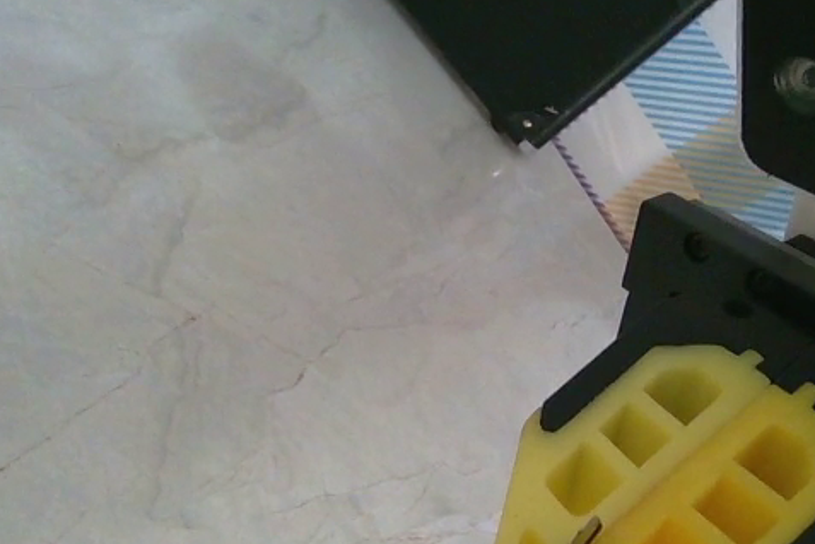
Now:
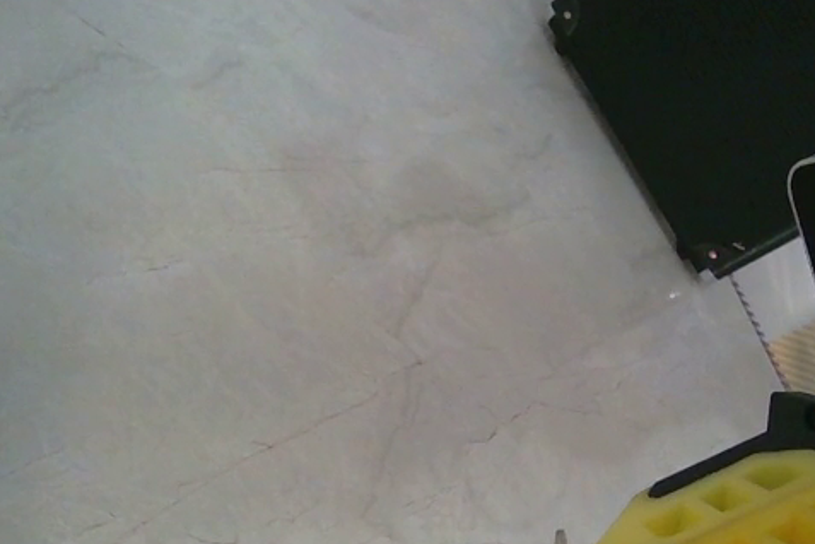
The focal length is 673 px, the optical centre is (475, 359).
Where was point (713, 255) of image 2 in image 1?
[527, 124]
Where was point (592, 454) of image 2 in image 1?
[421, 368]
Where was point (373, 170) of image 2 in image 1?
[87, 94]
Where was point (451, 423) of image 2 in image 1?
[246, 377]
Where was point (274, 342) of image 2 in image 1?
out of view
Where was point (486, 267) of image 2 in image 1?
[262, 187]
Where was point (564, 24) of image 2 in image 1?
out of view
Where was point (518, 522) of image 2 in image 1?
[345, 465]
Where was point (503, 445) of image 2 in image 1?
[314, 386]
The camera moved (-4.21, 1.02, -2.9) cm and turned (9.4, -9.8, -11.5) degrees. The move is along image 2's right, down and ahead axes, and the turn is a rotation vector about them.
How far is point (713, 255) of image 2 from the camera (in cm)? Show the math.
In image 1: (527, 124)
Lens distortion: small
With the camera's turn undone = (527, 124) rotated by (-9.4, 9.8, 11.5) degrees = (676, 262)
Parallax in x = 676 - 713 = -37 px
Pixels from centre = 676 - 475 = 201 px
Depth = (focal length * move right - pixels from centre * move ahead) / parallax = (673 * (-4.21) - 201 * (-2.9)) / (-37) = (-2833.33 - (-582.9)) / (-37) = -2250.43 / (-37) = 60.8 cm
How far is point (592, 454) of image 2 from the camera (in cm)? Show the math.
In image 1: (421, 368)
Lens distortion: small
With the camera's turn undone = (421, 368) rotated by (-9.4, 9.8, 11.5) degrees = (524, 480)
Parallax in x = 524 - 592 = -68 px
Pixels from centre = 524 - 475 = 49 px
Depth = (focal length * move right - pixels from centre * move ahead) / parallax = (673 * (-4.21) - 49 * (-2.9)) / (-68) = (-2833.33 - (-142.1)) / (-68) = -2691.23 / (-68) = 39.6 cm
